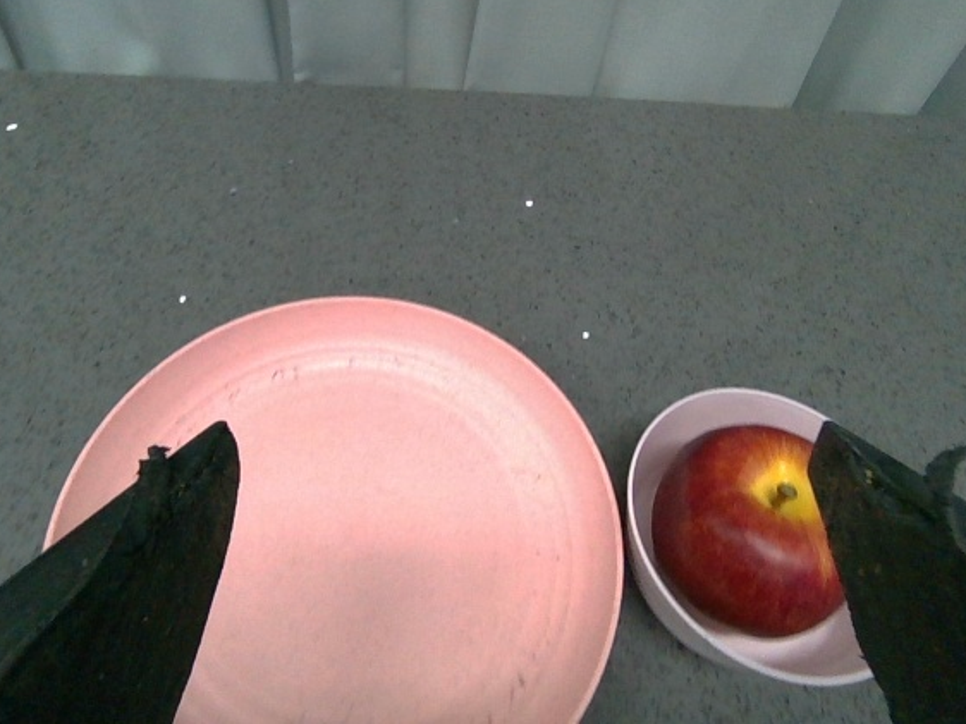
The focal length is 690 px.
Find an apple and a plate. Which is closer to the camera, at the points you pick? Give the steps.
Apple: pixel (736, 518), depth: about 25.4 cm
Plate: pixel (423, 570), depth: about 29.2 cm
Compare the depths: 25.4 < 29.2
Answer: apple
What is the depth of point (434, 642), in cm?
27.5
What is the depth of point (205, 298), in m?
0.38
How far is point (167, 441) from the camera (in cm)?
30.7
